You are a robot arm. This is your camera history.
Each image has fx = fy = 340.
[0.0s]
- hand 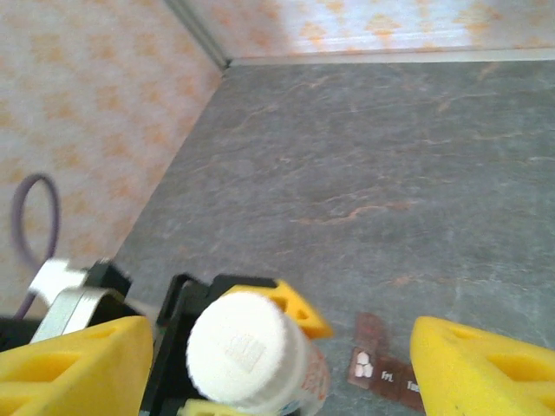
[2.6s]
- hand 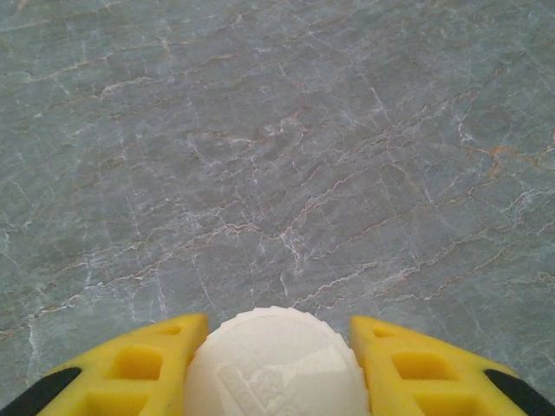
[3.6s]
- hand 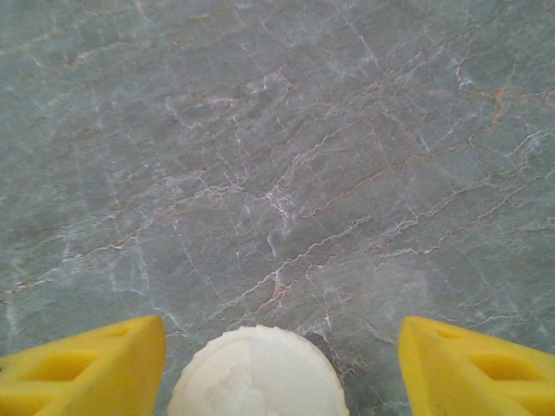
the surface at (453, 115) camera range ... 20.2 centimetres.
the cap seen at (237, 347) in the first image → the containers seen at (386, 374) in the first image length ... 28.6 centimetres.
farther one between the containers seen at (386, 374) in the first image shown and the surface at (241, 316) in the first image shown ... The containers seen at (386, 374) in the first image shown.
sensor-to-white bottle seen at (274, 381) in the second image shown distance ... 7.2 centimetres.
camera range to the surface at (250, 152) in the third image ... 20.0 centimetres.
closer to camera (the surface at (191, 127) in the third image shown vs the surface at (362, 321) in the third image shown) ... The surface at (362, 321) in the third image shown.
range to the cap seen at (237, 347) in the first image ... 12.2 centimetres.
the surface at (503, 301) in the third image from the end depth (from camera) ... 34.7 centimetres.
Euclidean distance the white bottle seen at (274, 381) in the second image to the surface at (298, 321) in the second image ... 1.4 centimetres.
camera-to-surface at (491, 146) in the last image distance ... 19.1 centimetres.
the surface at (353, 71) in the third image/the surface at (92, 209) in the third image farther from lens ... The surface at (353, 71) in the third image.
